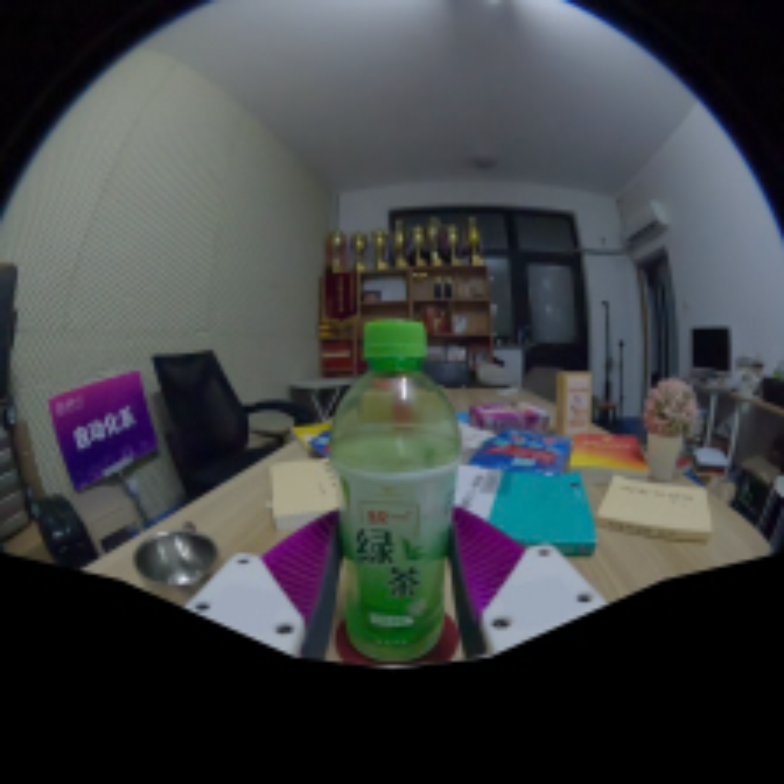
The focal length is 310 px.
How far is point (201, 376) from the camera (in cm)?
123.0
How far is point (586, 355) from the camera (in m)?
3.246
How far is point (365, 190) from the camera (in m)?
3.395
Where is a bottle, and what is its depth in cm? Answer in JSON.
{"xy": [393, 491], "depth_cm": 10.4}
